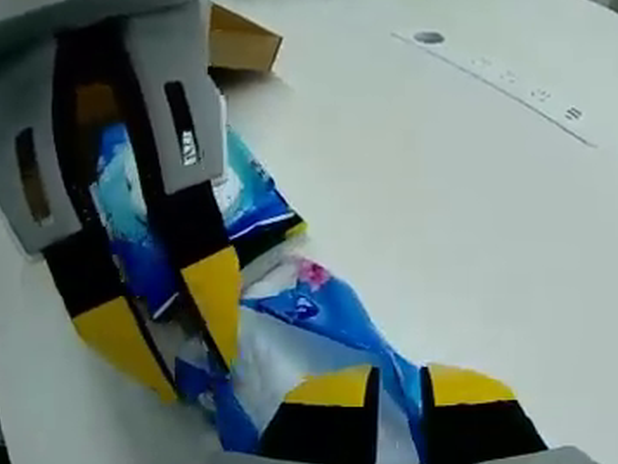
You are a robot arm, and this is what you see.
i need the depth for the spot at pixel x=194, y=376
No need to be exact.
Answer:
approx. 17 cm
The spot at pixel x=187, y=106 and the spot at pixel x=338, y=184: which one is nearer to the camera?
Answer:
the spot at pixel x=187, y=106
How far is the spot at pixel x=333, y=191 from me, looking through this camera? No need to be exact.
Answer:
approx. 27 cm
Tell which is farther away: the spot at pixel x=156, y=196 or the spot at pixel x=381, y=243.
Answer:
the spot at pixel x=381, y=243
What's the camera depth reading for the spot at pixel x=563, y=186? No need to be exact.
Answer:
approx. 23 cm
